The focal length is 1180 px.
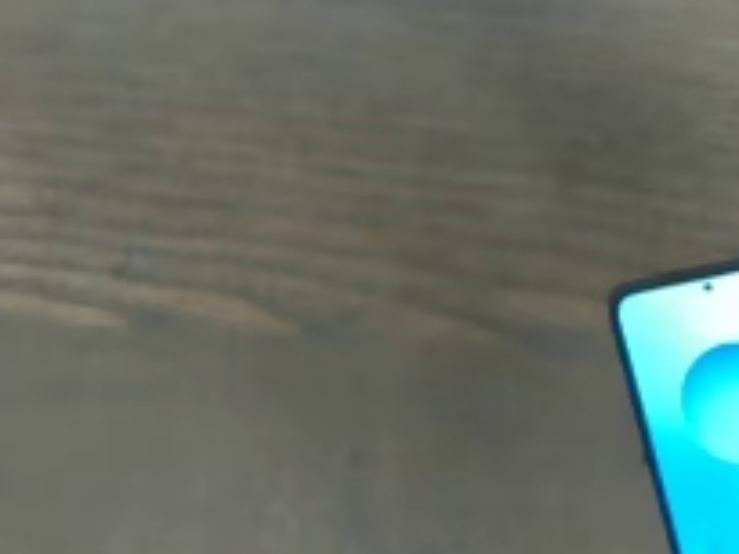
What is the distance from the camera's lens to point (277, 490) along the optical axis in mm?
423

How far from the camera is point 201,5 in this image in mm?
499

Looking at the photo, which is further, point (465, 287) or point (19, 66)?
point (19, 66)

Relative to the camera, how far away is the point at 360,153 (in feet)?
1.538

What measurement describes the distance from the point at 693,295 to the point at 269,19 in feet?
0.676

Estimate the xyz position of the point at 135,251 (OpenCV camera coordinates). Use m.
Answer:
(-0.084, -0.010, 0.460)

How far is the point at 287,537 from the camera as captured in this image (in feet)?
1.365

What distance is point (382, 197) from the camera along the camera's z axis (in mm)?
461

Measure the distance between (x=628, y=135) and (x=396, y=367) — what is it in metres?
0.132

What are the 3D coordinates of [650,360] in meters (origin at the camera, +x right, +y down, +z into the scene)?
(0.103, 0.031, 0.421)

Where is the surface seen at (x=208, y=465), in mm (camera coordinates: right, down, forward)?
(-54, 65, 428)

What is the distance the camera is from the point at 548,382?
0.428 m

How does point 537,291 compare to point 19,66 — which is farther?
point 19,66

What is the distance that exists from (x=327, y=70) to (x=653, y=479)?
0.208 m

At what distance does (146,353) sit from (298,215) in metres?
0.074

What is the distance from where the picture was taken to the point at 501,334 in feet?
1.432

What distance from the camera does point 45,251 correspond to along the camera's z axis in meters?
0.463

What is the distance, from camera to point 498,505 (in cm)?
41.3

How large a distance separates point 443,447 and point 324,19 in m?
0.186

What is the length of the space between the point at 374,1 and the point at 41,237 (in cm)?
16.0
